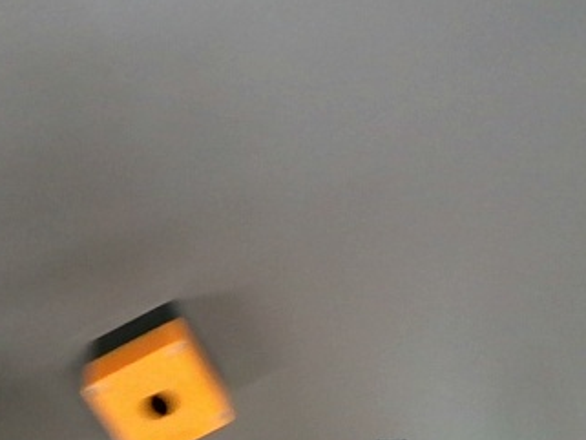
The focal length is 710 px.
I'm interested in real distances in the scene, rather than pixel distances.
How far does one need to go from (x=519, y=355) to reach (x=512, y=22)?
277mm

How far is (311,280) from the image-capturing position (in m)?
0.553

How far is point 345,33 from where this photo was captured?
0.492m

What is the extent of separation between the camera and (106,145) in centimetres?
48.1

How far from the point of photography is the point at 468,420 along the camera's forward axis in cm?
63.5

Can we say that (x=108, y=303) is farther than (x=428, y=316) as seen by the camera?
No

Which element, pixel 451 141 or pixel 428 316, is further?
pixel 428 316

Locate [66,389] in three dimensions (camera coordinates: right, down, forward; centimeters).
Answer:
(-17.7, 13.3, 53.9)

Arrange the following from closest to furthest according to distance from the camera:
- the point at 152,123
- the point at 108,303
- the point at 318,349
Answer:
the point at 152,123 < the point at 108,303 < the point at 318,349

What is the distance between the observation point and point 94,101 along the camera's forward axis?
1.538ft

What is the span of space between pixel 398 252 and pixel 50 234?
0.868ft

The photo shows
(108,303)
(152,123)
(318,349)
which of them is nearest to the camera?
(152,123)

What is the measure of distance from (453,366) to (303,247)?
175mm

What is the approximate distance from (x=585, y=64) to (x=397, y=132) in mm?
148

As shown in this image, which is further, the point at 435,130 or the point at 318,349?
the point at 318,349

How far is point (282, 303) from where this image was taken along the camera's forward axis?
1.820ft

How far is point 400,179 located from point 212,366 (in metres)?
0.206

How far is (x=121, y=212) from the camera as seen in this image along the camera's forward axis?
50.0 centimetres

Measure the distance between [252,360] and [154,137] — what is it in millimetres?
198

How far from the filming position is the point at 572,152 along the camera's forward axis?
563 mm

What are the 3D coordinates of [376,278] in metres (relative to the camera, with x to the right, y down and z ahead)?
(0.064, 0.045, 0.565)

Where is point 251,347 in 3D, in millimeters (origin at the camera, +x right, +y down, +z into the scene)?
(-34, 101, 563)

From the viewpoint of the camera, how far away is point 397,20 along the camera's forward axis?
1.630 feet
